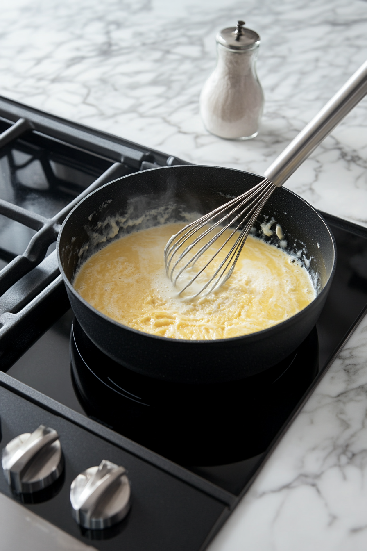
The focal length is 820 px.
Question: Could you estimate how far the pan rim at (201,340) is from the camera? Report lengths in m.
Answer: Around 0.582 m

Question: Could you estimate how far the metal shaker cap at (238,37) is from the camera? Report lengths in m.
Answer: Around 0.835 m

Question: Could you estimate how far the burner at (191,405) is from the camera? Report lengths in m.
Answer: Around 0.650 m

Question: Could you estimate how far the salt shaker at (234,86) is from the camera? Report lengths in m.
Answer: Around 0.863 m

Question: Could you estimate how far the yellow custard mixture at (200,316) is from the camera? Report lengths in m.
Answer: Around 0.719 m

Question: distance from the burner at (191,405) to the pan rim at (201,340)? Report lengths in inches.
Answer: Around 3.5 in

